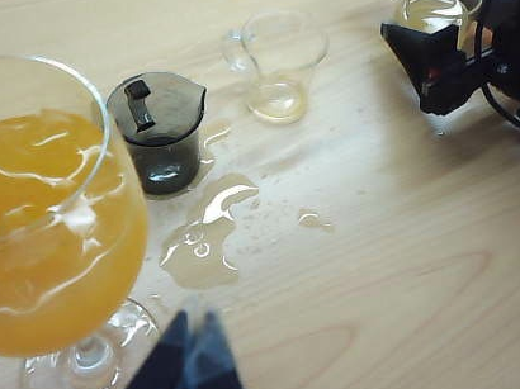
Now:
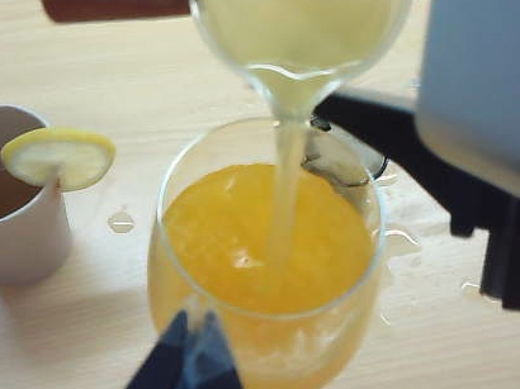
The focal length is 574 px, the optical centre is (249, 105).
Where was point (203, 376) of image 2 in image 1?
on the gripper
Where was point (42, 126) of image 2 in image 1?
out of view
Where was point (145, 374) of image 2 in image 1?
on the gripper
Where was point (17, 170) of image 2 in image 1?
out of view
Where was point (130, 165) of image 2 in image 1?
out of view
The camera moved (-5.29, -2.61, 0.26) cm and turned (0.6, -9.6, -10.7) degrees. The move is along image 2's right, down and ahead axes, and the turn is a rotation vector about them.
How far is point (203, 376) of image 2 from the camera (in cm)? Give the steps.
In image 1: it moves with the camera, so can't triangulate
Depth ≈ 8.1 cm
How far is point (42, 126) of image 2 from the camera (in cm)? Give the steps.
In image 1: out of view, so can't triangulate
Depth ≈ 31.0 cm
